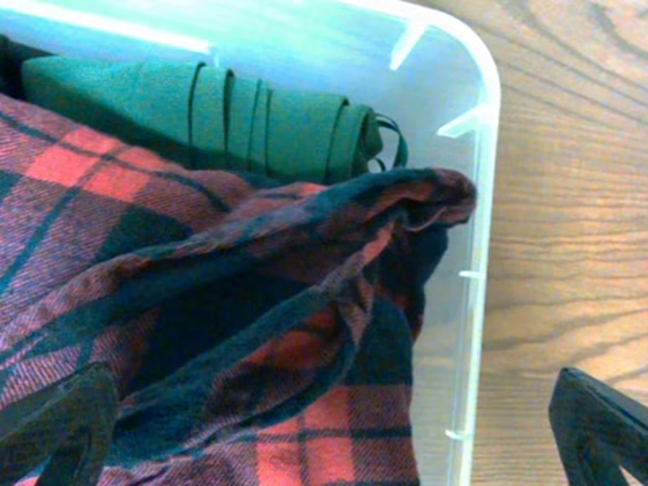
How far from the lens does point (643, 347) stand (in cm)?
31.5

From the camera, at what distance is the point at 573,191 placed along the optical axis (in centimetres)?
31.5

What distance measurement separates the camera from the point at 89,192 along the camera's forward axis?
125 millimetres

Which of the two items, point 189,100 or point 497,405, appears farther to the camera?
point 497,405

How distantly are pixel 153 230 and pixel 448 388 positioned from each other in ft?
0.345

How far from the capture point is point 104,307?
0.387 ft

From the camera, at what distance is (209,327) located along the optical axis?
5.02 inches

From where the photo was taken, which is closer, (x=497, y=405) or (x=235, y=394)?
(x=235, y=394)

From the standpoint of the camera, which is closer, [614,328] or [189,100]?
[189,100]

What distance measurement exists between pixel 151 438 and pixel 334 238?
0.240ft

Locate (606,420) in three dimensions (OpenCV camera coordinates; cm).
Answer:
(5.0, 3.1, 7.6)

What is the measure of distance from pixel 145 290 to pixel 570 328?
292mm

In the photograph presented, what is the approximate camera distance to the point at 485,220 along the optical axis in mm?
144

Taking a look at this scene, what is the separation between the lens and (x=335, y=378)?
0.422 ft

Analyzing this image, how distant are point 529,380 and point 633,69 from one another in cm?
25.8

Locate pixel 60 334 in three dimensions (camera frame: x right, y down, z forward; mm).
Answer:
(-69, 24, 115)

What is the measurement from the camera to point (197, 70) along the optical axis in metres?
0.160
